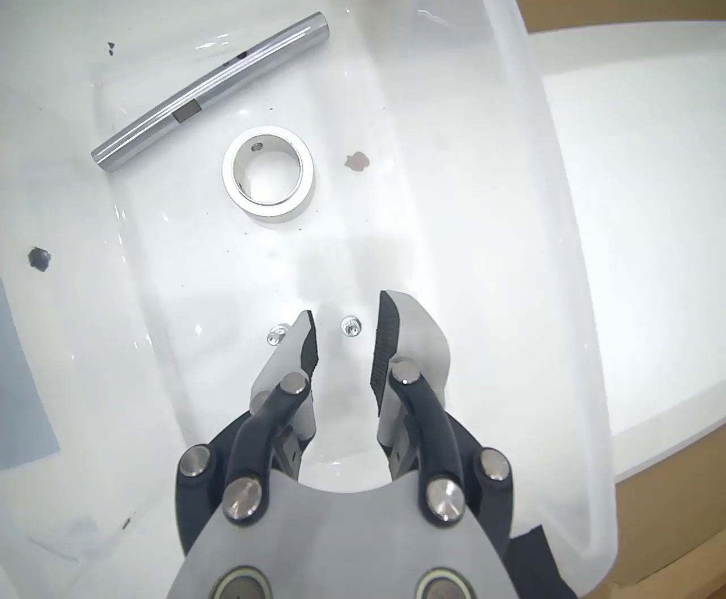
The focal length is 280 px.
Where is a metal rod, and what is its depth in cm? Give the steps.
Pixel: (210, 93)
Endpoints: (202, 77), (217, 102)
Size in pixels = √((217 - 202)² + (102 - 77)²) = 29 px
Physical size ≈ 1.5 cm
Depth = focal length × physical size / size in pixels = 280 × 1.5 / 29 = 14.5 cm
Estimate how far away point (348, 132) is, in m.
0.16
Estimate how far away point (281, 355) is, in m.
0.10
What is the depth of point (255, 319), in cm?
16.6
